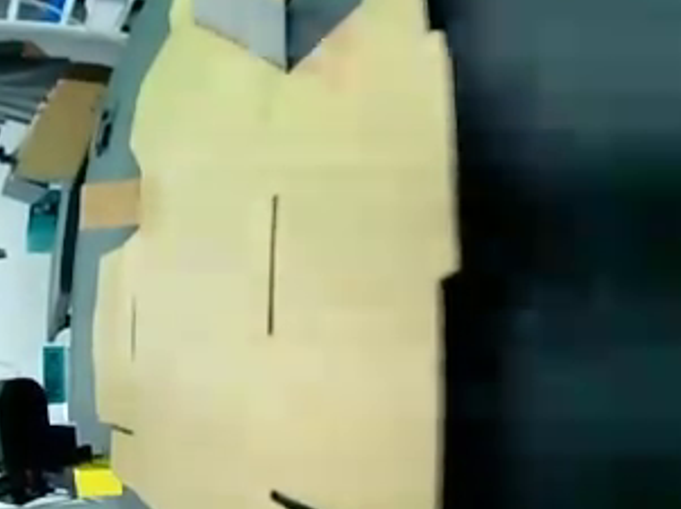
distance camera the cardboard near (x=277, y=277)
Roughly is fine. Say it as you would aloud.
one hundred forty-one millimetres

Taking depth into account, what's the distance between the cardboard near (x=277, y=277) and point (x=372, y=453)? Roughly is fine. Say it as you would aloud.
sixty-four millimetres

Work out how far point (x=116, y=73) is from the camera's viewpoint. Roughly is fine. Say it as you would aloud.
seven hundred fifteen millimetres

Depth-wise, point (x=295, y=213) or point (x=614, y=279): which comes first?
point (x=614, y=279)

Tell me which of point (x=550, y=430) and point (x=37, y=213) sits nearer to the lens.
point (x=550, y=430)

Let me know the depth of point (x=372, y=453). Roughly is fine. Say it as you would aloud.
ninety-five millimetres

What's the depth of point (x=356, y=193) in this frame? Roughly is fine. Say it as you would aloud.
one hundred fifteen millimetres

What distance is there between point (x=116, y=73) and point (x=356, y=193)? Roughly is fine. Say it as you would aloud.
seven hundred seventy-nine millimetres

